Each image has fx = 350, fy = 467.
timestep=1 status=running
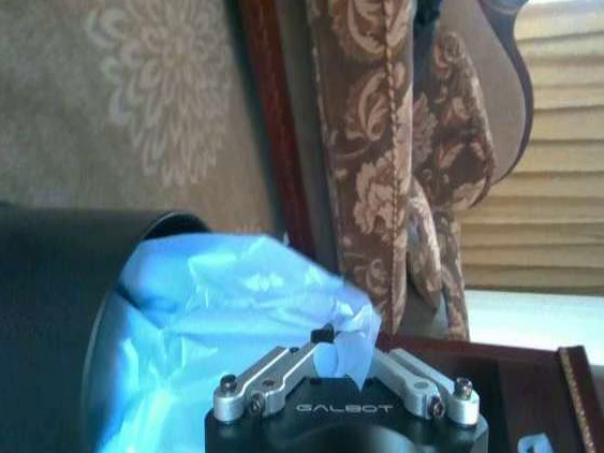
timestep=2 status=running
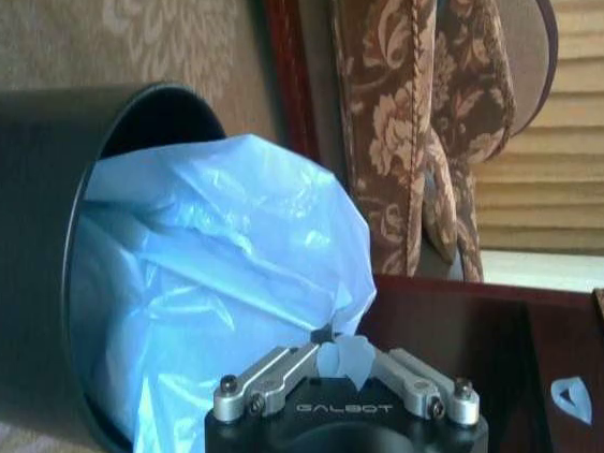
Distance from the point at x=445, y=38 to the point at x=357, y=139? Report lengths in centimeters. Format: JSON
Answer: {"estimate_cm": 67}
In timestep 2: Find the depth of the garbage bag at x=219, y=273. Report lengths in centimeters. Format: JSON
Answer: {"estimate_cm": 24}
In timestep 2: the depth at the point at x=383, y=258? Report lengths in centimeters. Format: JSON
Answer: {"estimate_cm": 111}
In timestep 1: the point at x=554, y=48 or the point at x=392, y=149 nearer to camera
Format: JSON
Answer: {"estimate": "point at x=392, y=149"}
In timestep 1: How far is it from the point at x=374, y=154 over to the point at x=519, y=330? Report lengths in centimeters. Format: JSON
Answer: {"estimate_cm": 236}
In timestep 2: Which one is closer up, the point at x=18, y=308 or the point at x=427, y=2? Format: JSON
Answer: {"estimate": "point at x=18, y=308"}
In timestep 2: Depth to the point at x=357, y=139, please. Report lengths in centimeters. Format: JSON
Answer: {"estimate_cm": 87}
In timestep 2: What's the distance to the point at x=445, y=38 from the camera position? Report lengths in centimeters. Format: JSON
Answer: {"estimate_cm": 127}
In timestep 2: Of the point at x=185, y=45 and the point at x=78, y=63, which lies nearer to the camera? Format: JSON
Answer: {"estimate": "point at x=78, y=63"}
